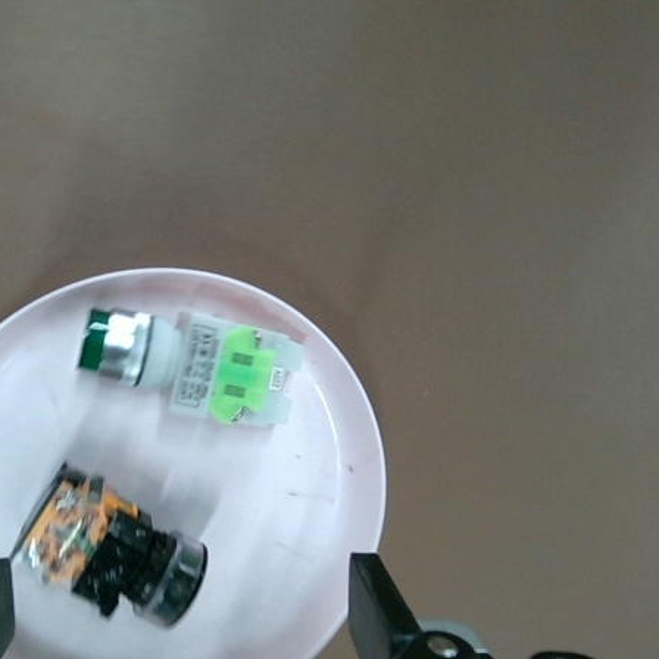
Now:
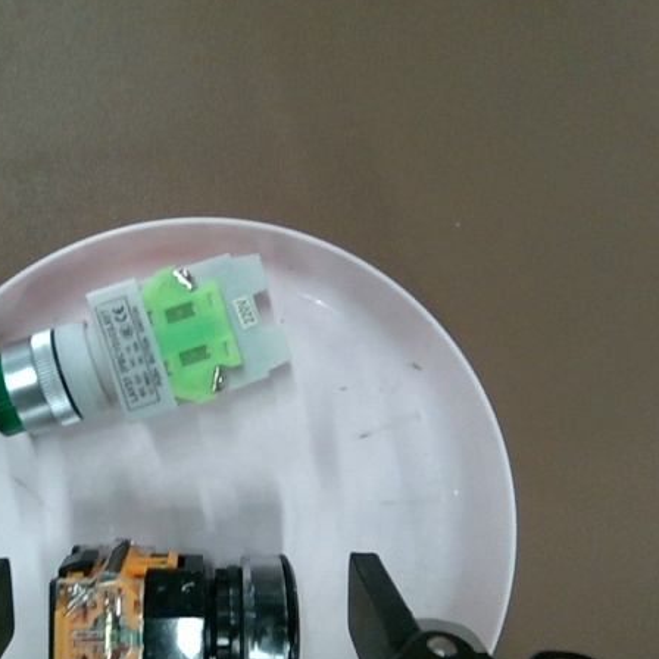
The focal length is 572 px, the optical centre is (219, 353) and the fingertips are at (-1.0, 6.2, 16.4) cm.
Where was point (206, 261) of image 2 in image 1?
[273, 332]
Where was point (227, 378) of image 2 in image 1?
[242, 415]
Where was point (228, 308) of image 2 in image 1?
[270, 371]
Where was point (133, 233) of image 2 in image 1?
[240, 287]
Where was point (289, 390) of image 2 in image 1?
[265, 438]
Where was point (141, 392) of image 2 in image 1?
[190, 395]
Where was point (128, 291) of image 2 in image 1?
[220, 327]
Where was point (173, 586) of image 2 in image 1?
[130, 528]
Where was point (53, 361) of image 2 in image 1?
[145, 341]
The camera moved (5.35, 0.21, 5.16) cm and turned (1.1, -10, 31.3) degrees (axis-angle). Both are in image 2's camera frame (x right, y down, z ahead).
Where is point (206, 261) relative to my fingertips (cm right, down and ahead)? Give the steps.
In image 1: (273, 332)
Lens distortion: small
Without the rotation = (273, 332) rotated by (-1.1, 10, -31.3) degrees = (355, 289)
Disparity in x = 355 - 206 = 149 px
Pixels from centre = 355 - 219 = 136 px
Depth = (focal length * move right - pixels from centre * move ahead) / disparity = (572 * 5.35 - 136 * 5.16) / 149 = (3060.2 - 701.76) / 149 = 2358.44 / 149 = 15.8 cm
Right of the camera = (x - centre x) * depth / focal length = (206 - 219) * 15.8 / 572 = -0.4 cm
Down from the camera = (y - centre y) * depth / focal length = (261 - 353) * 15.8 / 572 = -2.5 cm
From the fingertips = (right, down, depth) - fingertips = (-0.4, -2.5, 15.8) - (-1.0, 6.2, 16.4) = (0.6, -8.7, -0.6) cm
Between the fingers? no
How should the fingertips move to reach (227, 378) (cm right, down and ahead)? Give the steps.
In image 1: (242, 415)
Lens distortion: small
Without the rotation = (242, 415) rotated by (-1.1, 10, -31.3) degrees = (372, 379)
Disparity in x = 372 - 227 = 145 px
Pixels from centre = 372 - 219 = 153 px
Depth = (focal length * move right - pixels from centre * move ahead) / disparity = (572 * 5.35 - 153 * 5.16) / 145 = (3060.2 - 789.48) / 145 = 2270.72 / 145 = 15.7 cm
Right of the camera = (x - centre x) * depth / focal length = (227 - 219) * 15.7 / 572 = 0.2 cm
Down from the camera = (y - centre y) * depth / focal length = (378 - 353) * 15.7 / 572 = 0.7 cm
From the fingertips = (right, down, depth) - fingertips = (0.2, 0.7, 15.7) - (-1.0, 6.2, 16.4) = (1.2, -5.5, -0.7) cm
Between the fingers? no
